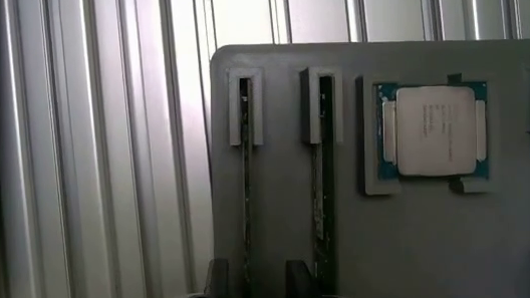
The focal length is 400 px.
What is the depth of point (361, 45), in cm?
20.0
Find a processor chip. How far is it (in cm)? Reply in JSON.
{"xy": [436, 130], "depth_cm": 18.5}
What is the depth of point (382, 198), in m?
0.199
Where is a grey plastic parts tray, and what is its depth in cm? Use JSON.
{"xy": [443, 248], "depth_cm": 19.8}
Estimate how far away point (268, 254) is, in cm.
19.9
